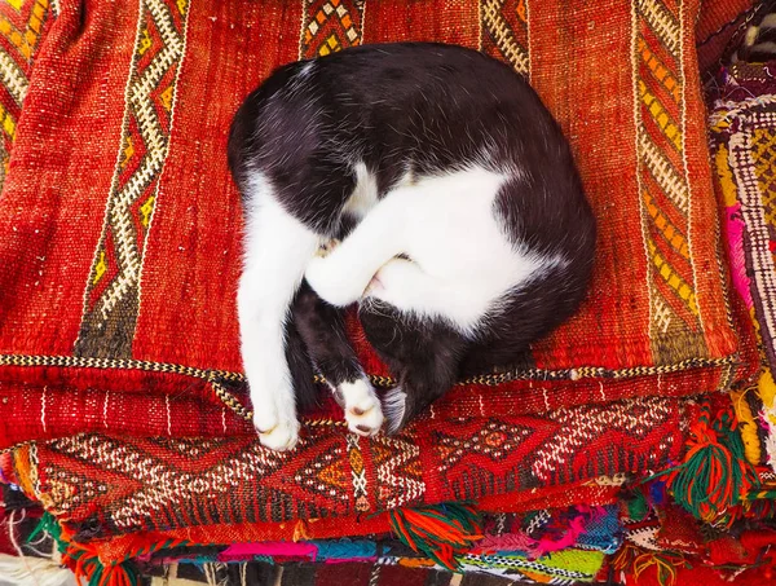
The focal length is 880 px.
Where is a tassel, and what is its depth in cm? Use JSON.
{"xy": [713, 470], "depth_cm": 80.3}
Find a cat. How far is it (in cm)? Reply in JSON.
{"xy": [398, 229], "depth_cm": 76.3}
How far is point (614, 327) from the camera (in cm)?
79.4
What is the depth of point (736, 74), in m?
0.870
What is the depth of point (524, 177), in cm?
77.3
